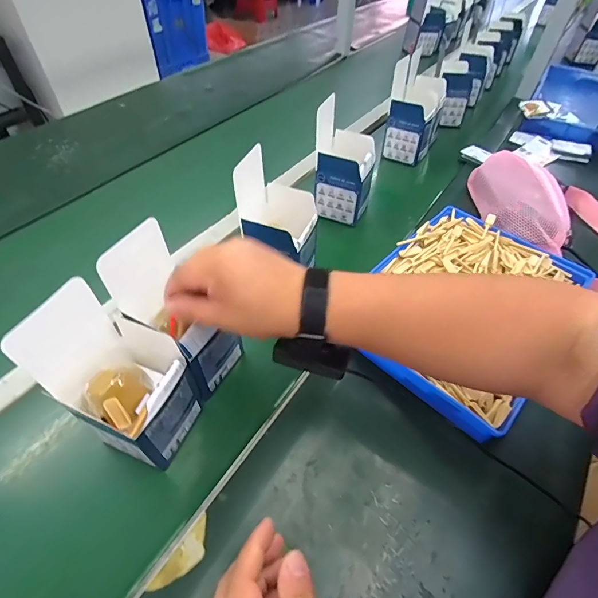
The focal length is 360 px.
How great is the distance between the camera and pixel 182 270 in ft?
1.002

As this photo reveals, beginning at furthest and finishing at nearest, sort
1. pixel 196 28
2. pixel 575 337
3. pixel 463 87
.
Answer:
pixel 196 28 → pixel 463 87 → pixel 575 337

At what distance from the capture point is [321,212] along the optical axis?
0.650m

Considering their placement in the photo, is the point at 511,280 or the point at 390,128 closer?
the point at 511,280

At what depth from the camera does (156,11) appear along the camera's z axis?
1835mm

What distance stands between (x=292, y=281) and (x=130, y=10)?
7.079 ft

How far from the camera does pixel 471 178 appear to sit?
672 mm

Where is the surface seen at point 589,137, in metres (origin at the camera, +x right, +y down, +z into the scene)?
(0.634, -0.354, 0.794)

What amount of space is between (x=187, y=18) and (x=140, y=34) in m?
0.301

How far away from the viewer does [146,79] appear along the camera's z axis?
6.536 feet

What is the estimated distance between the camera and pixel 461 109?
86.8cm

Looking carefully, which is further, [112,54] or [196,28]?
[196,28]

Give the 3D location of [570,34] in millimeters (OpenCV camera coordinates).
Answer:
(824, -803, 1103)

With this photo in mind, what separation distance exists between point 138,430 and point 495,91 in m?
1.198

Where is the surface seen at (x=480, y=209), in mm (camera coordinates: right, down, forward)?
(326, -161, 654)

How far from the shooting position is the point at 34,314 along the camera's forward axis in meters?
0.284

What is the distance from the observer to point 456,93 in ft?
2.796

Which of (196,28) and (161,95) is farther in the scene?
(196,28)

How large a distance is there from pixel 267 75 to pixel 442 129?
53.9 cm

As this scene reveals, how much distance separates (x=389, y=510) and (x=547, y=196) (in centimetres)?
53.3

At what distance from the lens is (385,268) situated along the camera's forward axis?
1.701 feet

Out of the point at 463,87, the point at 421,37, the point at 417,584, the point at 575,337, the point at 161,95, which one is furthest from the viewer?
the point at 421,37
